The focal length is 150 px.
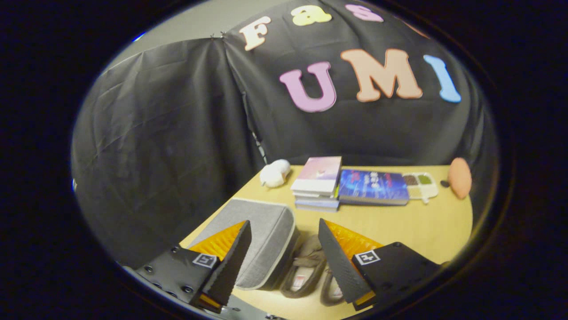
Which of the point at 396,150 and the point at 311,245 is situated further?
the point at 396,150

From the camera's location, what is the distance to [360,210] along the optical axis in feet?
1.431

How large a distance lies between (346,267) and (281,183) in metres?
0.668

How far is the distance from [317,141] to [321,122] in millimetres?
142

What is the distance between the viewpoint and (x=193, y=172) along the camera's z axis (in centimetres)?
68.3

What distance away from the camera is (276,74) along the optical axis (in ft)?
2.361

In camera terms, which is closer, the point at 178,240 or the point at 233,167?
the point at 178,240

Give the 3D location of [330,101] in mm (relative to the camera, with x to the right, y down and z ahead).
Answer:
(228, -398, 686)

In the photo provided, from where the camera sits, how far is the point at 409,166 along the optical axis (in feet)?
1.725

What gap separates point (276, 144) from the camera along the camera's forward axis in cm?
103.7

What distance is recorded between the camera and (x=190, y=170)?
66.7 centimetres

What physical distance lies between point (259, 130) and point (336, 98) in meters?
0.602

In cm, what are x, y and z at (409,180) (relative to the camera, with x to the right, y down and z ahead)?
(51.0, 7.0, 44.9)

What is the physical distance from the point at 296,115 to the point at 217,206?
2.654ft

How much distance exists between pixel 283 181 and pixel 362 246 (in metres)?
0.647

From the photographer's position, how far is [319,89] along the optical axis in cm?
67.1

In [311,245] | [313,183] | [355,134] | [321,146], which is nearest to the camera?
[311,245]

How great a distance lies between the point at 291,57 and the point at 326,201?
0.864m

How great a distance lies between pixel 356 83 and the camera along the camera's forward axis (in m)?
0.555

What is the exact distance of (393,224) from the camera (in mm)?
321

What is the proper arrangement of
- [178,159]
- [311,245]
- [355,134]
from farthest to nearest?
[355,134] → [178,159] → [311,245]

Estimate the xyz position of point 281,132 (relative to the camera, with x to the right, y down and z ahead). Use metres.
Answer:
(-0.042, -0.263, 0.963)

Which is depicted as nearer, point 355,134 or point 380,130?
point 380,130
